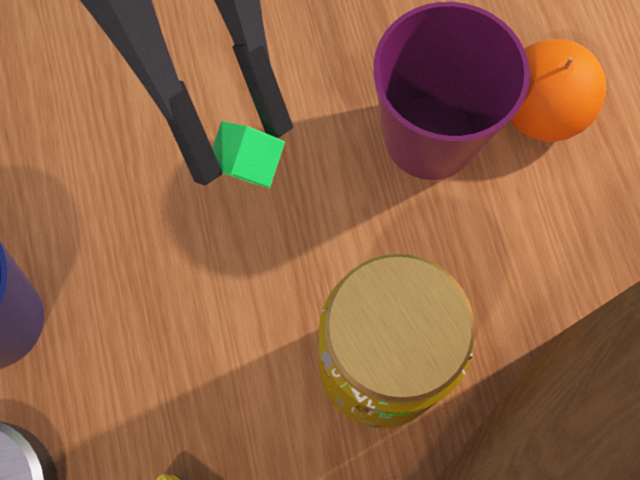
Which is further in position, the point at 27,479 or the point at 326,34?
the point at 326,34

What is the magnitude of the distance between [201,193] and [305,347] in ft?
0.397

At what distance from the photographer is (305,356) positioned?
48.9cm

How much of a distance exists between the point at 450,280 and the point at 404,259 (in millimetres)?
23

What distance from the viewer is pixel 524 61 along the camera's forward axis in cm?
44.7

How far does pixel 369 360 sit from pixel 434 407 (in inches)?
5.42

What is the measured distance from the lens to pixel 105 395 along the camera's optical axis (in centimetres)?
48.3

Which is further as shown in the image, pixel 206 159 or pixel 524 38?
pixel 524 38

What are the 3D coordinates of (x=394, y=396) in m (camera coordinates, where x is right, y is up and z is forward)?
(0.033, -0.069, 0.354)

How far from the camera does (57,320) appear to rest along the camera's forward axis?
496mm

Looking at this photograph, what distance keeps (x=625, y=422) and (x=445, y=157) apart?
0.926 feet

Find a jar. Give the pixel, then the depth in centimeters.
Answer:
[394,340], 36.2 centimeters

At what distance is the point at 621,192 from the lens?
1.706ft

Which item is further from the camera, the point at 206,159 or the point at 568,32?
the point at 568,32

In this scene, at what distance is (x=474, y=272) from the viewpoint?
504mm

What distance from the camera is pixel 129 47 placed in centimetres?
26.9

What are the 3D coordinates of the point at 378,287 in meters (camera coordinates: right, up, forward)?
(0.027, -0.022, 0.369)

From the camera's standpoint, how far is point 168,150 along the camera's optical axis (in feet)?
1.738
